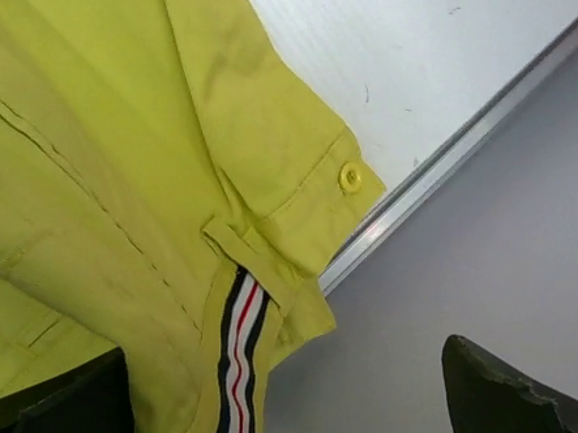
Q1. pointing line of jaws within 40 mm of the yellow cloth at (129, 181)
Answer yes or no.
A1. No.

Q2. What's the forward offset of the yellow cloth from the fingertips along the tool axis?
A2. Approximately 92 mm.

